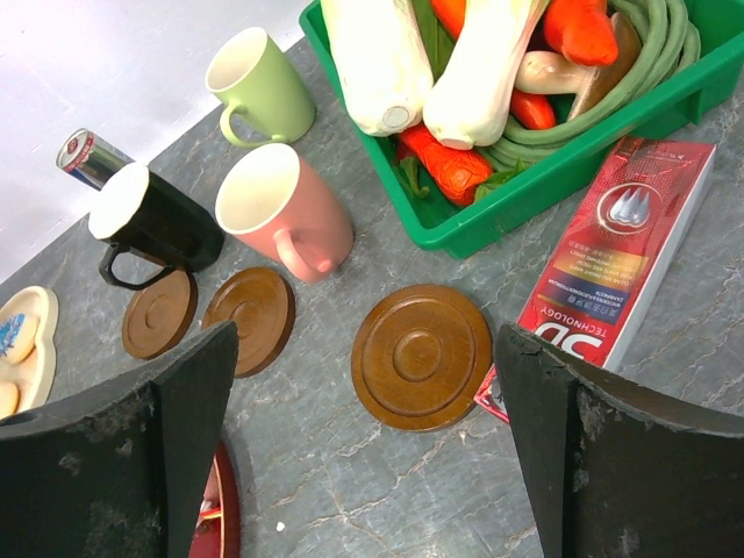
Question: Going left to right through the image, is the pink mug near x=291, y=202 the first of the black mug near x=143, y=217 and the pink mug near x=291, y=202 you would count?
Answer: No.

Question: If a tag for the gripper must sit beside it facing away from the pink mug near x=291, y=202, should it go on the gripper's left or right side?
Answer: Right.

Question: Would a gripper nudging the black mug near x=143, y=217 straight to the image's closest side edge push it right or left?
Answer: Left.

